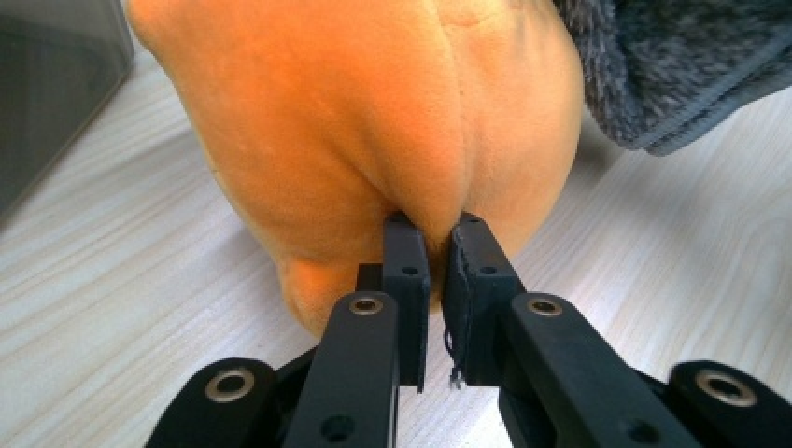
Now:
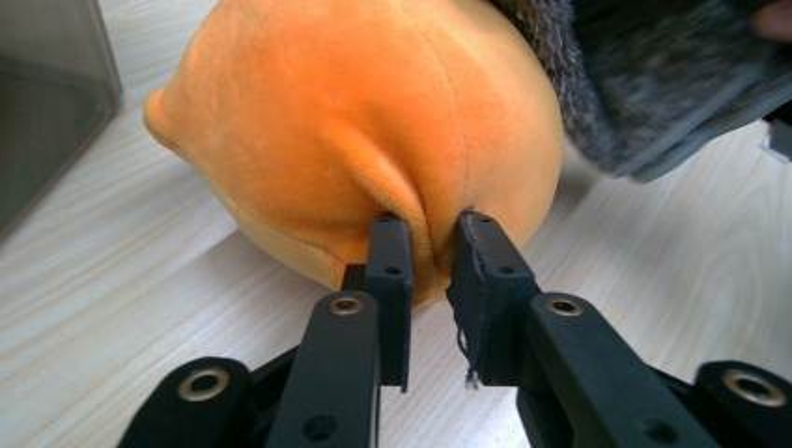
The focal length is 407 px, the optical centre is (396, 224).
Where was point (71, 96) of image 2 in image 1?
[83, 55]
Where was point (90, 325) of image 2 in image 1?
[111, 291]
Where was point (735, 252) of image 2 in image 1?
[779, 221]
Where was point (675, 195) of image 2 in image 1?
[714, 160]
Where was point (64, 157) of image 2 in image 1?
[78, 121]
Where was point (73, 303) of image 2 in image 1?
[93, 268]
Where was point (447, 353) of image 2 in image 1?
hidden
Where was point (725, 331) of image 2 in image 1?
[769, 303]
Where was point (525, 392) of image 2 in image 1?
on the gripper
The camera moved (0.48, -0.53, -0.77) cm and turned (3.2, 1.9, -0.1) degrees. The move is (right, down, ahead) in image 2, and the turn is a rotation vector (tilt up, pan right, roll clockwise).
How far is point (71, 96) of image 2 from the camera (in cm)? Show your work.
Same point in image 1: (83, 55)
Lens distortion: small
Corrected for the turn = (83, 55) rotated by (-3.2, -1.9, 0.1) degrees = (68, 76)
Disparity in y = 76 - 96 = -20 px
Pixels from centre = 76 - 224 = -148 px
Depth = (focal length × move down - pixels from centre × move ahead) / disparity = (407 × (-0.53) - (-148) × (-0.77)) / (-20) = (-215.71 - 113.96) / (-20) = -329.67 / (-20) = 16.5 cm
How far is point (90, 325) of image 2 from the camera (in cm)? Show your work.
Same point in image 1: (111, 291)
Lens distortion: small
Corrected for the turn = (111, 291) rotated by (-3.2, -1.9, 0.1) degrees = (87, 316)
Disparity in y = 316 - 325 = -9 px, too small to triangulate
Estimated depth ≈ 14.7 cm
